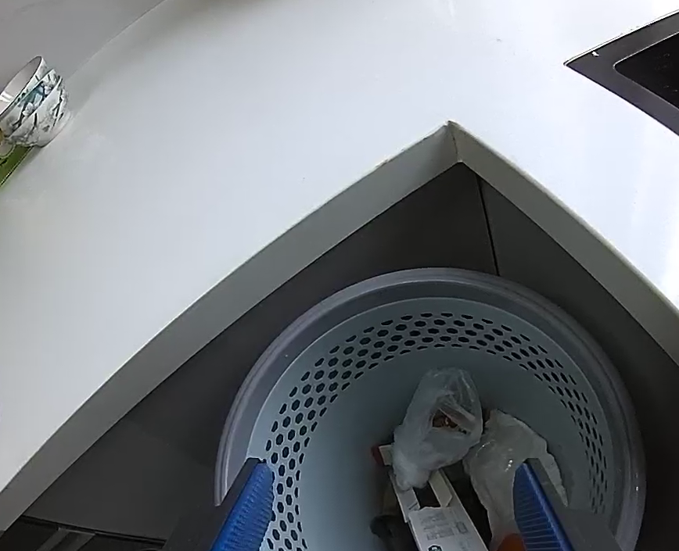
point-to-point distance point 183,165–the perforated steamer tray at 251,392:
no perforated steamer tray in view
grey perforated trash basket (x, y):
617,445
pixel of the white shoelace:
not visible
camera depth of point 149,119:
18.0 in
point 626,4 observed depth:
11.9 in
